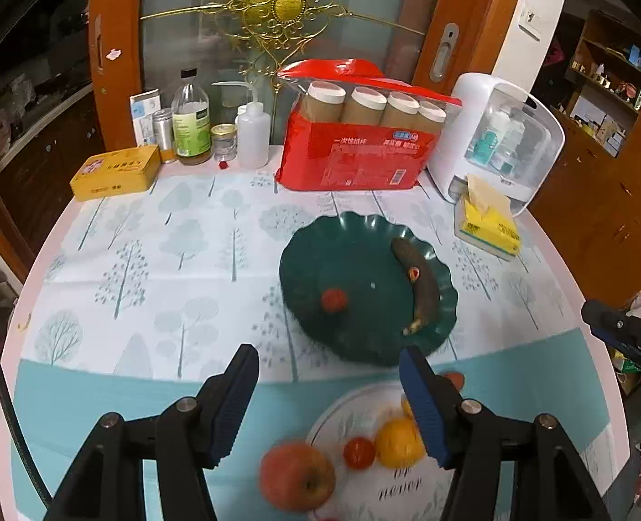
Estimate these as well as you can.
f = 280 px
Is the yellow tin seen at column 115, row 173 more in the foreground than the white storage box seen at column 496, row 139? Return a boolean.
true
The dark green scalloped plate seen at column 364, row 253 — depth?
approximately 16.1 inches
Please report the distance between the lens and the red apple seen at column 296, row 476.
approximately 6.7 inches
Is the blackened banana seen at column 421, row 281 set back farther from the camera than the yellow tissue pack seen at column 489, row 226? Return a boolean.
false
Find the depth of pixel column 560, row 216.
approximately 57.6 inches
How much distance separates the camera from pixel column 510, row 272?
approximately 17.9 inches
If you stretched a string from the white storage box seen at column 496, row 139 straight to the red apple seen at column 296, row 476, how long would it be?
approximately 27.2 inches
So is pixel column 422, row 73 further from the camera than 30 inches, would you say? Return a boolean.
false
